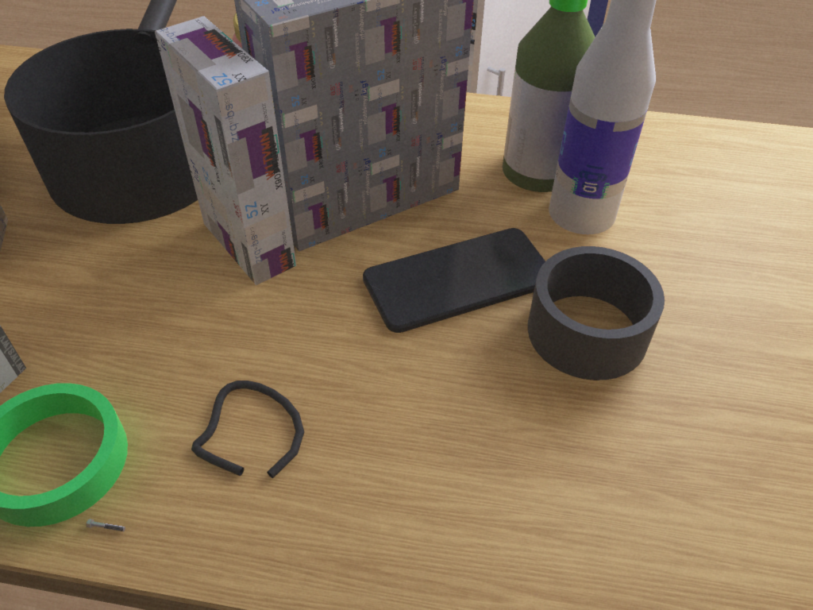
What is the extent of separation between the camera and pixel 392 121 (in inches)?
23.11

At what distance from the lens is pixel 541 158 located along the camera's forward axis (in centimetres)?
65.6

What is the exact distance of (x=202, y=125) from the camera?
1.722 feet

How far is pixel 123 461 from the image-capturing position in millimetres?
487

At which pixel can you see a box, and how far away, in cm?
[230,144], 49.9 cm

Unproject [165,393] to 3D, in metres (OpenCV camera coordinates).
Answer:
(-0.173, 0.063, 0.528)

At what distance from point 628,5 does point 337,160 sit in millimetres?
239

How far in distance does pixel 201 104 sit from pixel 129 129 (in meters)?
0.111

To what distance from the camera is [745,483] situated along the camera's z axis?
1.588ft

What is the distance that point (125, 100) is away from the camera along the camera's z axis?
737 mm

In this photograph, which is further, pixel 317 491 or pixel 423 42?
pixel 423 42

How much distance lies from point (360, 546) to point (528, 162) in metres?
0.375

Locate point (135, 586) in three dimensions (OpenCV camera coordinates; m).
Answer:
(-0.160, 0.166, 0.435)

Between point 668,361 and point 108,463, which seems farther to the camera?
point 668,361

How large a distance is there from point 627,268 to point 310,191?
0.832 ft

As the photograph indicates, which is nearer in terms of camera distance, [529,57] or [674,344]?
[674,344]

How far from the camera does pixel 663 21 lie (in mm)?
2742

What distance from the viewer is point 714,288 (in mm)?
603
